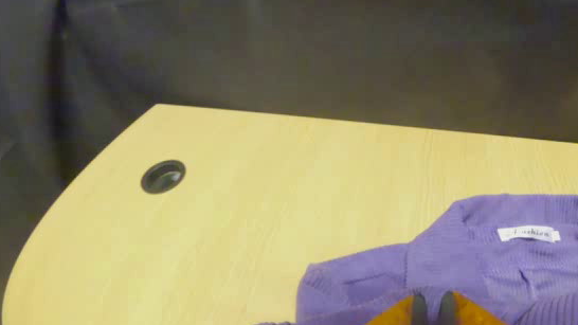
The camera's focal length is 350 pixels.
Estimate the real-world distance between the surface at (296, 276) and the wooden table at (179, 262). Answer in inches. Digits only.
4.5
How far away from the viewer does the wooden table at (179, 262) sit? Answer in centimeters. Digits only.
29.9
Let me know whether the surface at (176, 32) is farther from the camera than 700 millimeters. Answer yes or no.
No
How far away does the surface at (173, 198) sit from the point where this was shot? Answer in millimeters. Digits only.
374
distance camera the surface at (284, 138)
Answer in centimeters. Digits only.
43.6
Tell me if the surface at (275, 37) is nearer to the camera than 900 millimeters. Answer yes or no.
Yes
